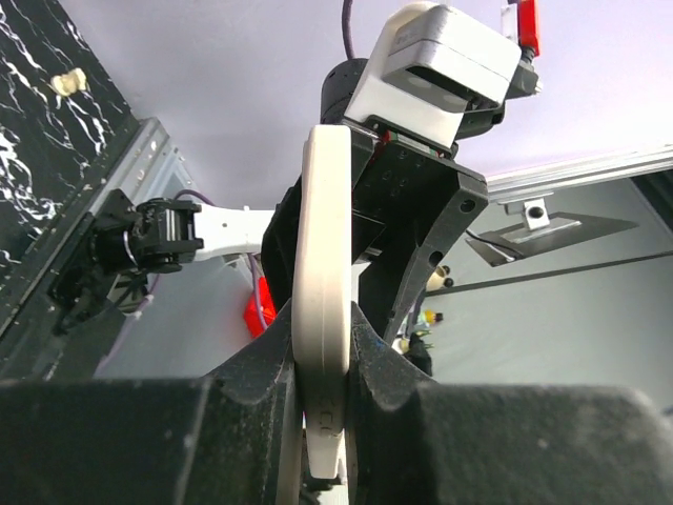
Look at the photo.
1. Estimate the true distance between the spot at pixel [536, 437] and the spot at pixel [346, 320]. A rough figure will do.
The distance is about 6 centimetres.
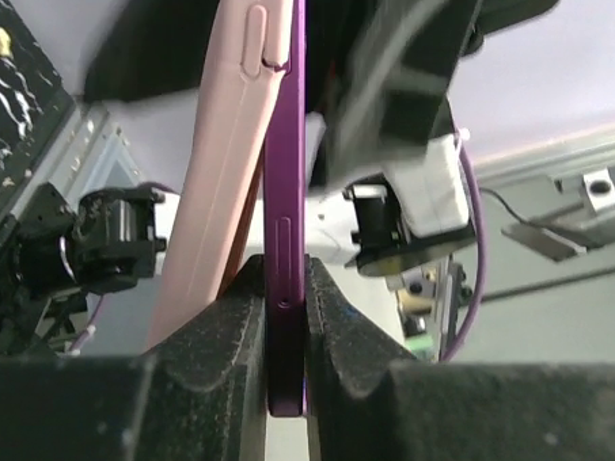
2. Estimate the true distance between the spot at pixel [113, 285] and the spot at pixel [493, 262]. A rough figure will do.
The distance is about 297 centimetres.
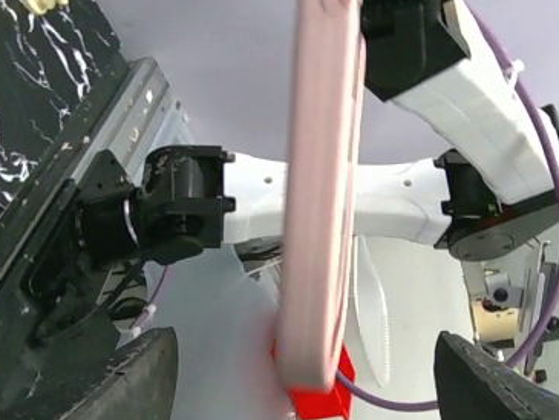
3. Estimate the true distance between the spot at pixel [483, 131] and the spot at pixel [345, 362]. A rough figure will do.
The distance is about 64 centimetres.
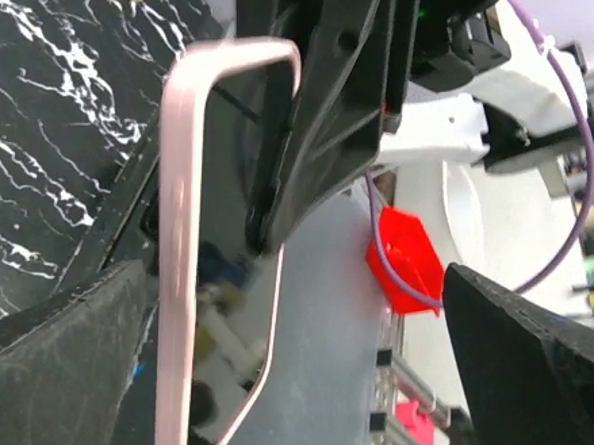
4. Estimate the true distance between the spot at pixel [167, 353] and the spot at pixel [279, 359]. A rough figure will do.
The distance is about 54 centimetres.
